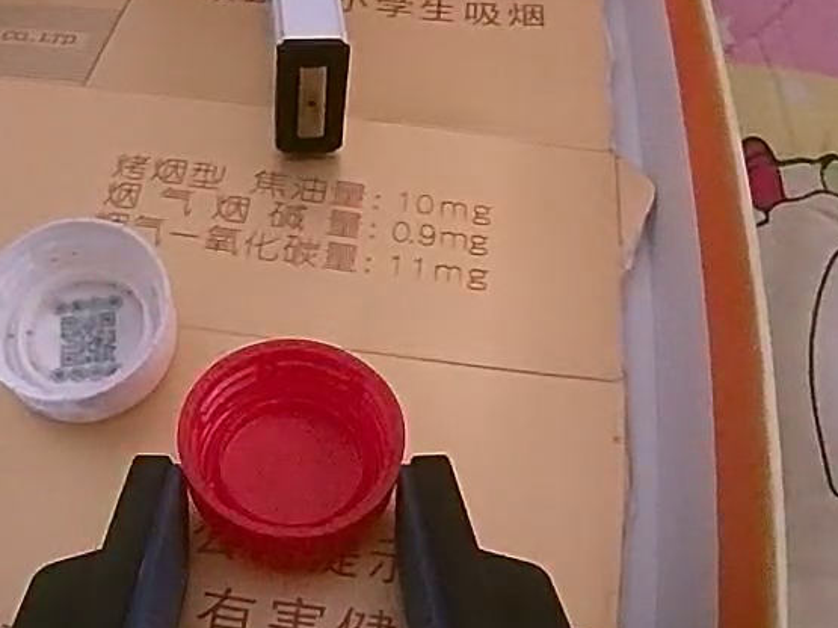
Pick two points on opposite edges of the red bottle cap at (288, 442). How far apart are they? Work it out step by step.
Physical size ≈ 3.2 cm
Opposite edges: (247, 556), (326, 342)
Size in the image = sqrt((326 - 247)^2 + (556 - 342)^2) = 228 px
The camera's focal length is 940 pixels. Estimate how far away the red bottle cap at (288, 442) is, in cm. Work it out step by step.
Distance = focal length * physical size / size in the image = 940 * 3.2 / 228 = 13.2 cm
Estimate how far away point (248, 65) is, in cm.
18.0
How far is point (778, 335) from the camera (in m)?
0.15
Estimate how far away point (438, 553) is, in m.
0.10
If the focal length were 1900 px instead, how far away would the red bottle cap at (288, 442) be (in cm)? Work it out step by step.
Distance = focal length * physical size / size in the image = 1900 * 3.2 / 228 = 26.7 cm
